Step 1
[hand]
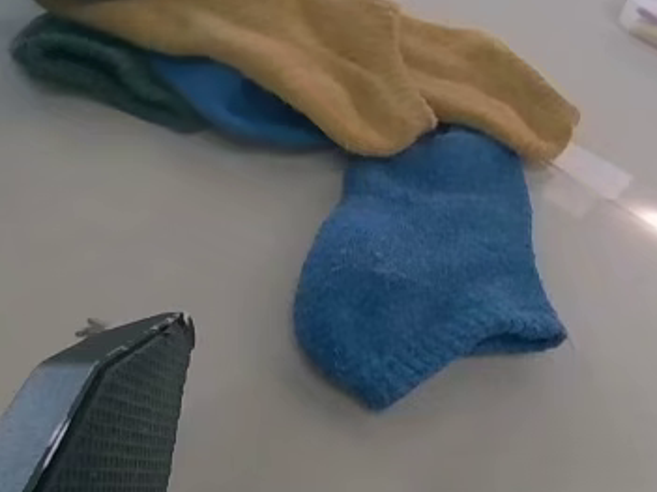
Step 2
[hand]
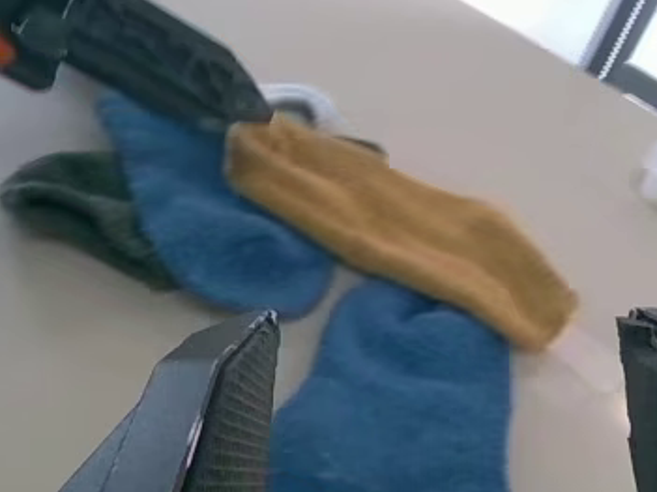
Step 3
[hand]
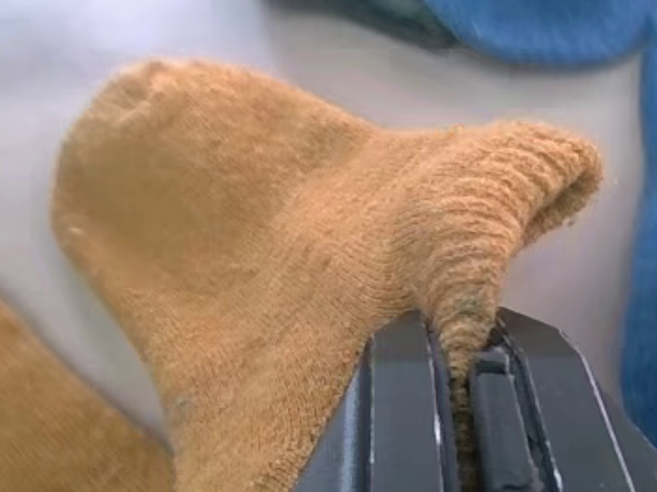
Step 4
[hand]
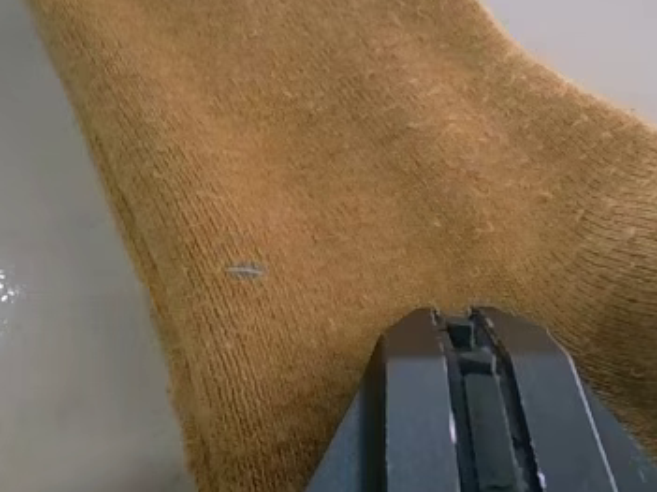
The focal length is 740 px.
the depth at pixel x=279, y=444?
roughly 8.7 centimeters
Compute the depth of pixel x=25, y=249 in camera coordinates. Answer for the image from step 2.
roughly 27.7 centimeters
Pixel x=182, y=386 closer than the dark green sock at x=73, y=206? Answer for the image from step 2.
yes
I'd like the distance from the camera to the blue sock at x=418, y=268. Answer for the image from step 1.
roughly 24.2 centimeters
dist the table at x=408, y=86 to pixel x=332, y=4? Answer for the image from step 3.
roughly 4.3 centimeters
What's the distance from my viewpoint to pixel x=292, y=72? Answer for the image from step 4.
roughly 12.9 centimeters
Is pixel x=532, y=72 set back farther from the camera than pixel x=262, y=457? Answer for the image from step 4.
yes
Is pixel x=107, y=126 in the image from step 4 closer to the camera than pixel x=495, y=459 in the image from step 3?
no
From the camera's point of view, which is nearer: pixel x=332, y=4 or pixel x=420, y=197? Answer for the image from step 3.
pixel x=420, y=197
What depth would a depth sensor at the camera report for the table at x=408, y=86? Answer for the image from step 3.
roughly 21.4 centimeters
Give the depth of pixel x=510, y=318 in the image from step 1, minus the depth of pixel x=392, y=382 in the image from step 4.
16.0 centimeters
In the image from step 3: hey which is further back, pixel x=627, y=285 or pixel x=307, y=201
pixel x=627, y=285
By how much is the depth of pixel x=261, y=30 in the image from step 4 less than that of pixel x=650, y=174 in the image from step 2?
33.6 centimeters
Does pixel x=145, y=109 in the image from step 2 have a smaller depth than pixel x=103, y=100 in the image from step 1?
no
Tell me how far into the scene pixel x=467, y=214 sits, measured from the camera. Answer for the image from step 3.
roughly 9.3 centimeters
